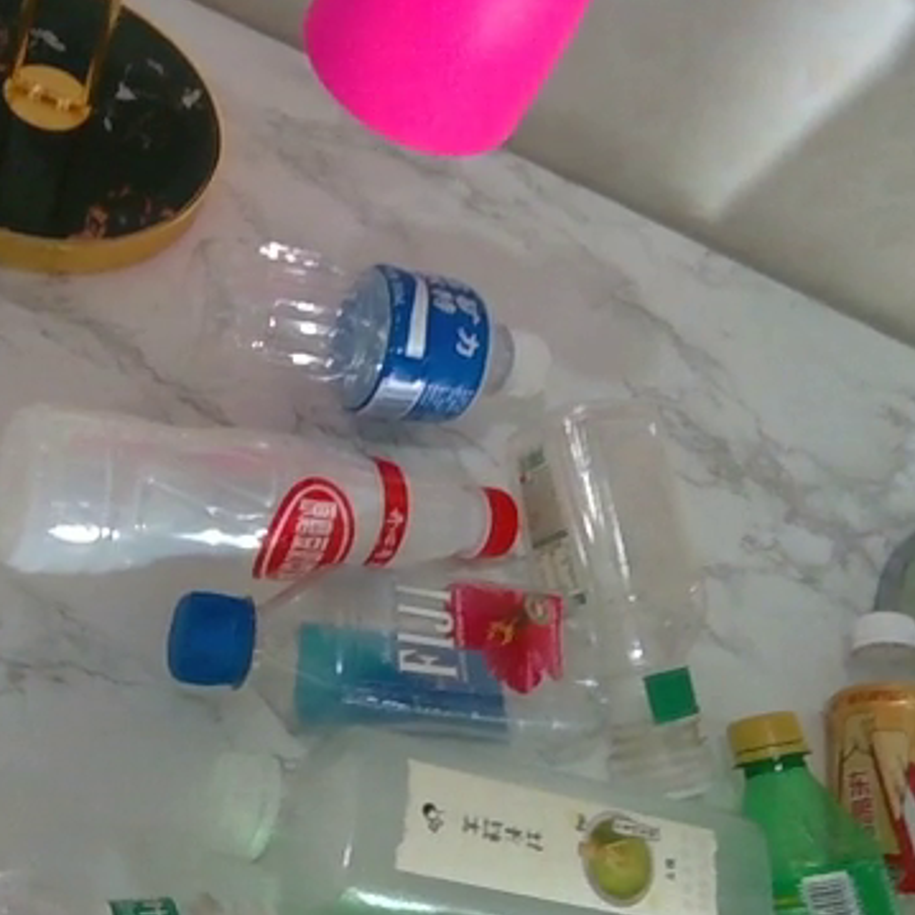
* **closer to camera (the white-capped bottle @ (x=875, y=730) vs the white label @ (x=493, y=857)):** white label
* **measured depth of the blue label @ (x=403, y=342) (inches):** 15.7
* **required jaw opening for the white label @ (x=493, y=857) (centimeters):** 3.2
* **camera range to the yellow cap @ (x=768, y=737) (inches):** 16.3
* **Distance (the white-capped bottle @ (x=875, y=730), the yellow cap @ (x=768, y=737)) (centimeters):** 6.2
